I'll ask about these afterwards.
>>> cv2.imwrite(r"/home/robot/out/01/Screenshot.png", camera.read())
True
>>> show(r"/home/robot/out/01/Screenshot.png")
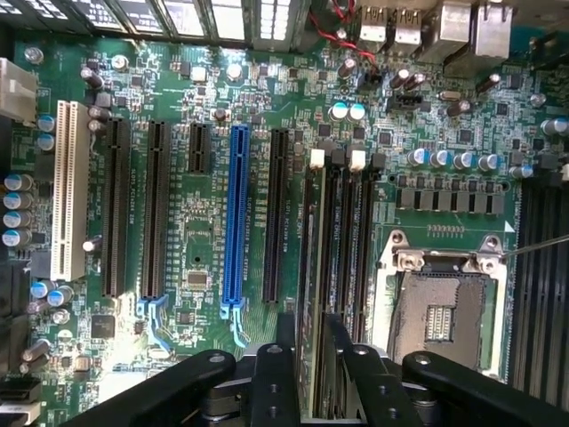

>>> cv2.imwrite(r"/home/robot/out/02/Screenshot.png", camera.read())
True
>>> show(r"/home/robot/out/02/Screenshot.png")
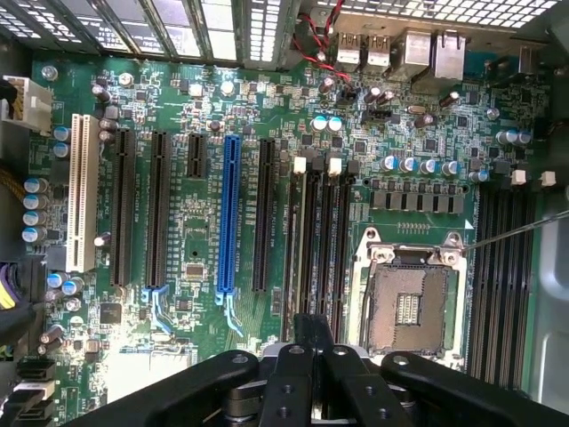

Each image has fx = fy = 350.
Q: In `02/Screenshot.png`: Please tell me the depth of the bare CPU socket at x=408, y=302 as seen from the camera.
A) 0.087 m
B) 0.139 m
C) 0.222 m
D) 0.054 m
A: C)
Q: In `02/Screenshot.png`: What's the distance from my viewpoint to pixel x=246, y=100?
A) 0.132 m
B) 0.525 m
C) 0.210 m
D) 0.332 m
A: C)
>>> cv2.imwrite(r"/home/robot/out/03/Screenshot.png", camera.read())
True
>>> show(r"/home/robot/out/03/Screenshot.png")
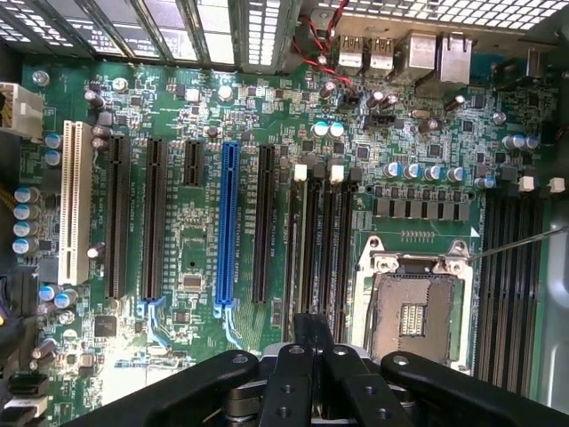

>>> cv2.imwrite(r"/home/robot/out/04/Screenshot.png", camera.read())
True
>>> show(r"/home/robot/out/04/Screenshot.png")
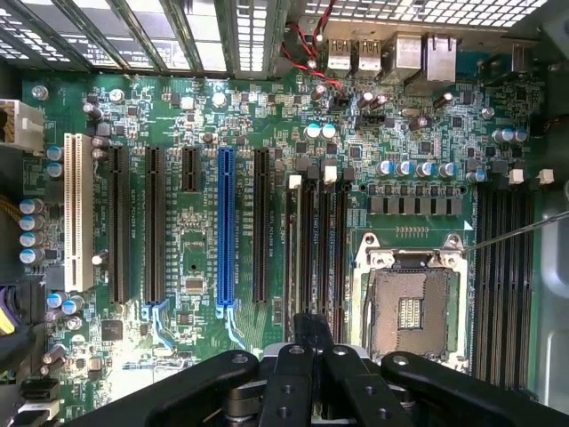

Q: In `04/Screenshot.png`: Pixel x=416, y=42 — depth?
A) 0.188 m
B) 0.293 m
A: A)
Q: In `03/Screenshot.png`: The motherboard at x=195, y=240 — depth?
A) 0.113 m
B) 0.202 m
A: B)
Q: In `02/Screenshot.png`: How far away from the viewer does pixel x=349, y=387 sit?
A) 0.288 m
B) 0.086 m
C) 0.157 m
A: B)
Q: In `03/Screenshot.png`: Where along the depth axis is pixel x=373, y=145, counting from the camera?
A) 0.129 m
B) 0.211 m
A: B)
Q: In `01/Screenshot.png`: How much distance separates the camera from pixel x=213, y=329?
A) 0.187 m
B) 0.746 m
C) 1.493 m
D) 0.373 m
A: A)
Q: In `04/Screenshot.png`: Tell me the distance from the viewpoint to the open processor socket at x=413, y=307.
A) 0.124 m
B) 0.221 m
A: B)
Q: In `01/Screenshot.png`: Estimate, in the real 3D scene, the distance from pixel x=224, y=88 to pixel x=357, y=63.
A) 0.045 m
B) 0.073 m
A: B)
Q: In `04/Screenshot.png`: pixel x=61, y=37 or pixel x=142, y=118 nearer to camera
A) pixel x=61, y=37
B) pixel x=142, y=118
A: A)
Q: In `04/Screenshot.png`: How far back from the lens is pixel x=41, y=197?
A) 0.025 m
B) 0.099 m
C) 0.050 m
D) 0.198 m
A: D)
